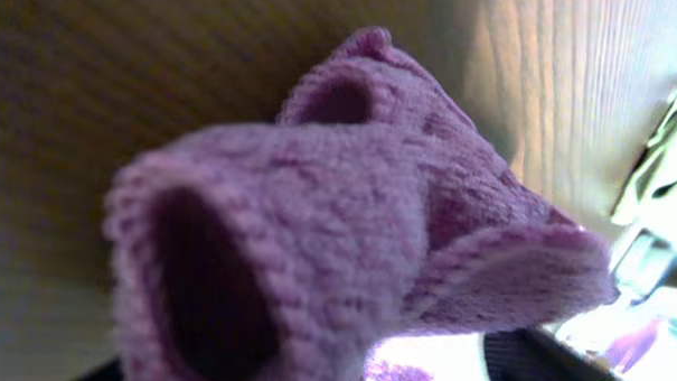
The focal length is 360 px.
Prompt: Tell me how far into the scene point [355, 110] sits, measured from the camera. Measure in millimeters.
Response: 80 mm

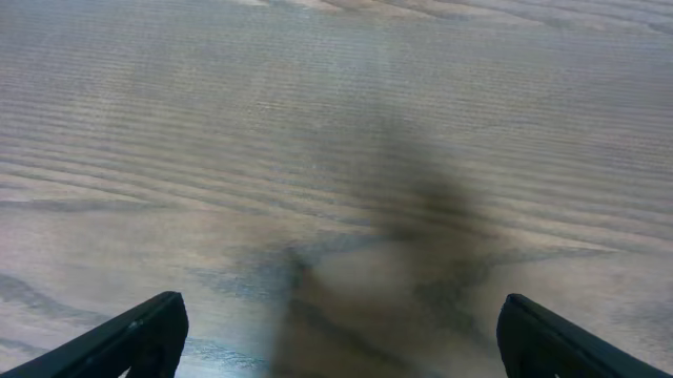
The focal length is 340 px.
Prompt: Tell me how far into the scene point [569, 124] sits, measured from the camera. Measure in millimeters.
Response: 219 mm

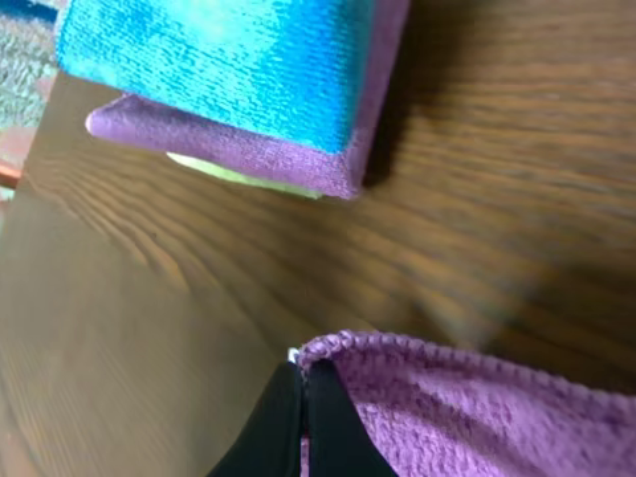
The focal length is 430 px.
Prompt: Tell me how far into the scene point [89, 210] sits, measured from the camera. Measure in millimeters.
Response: 388 mm

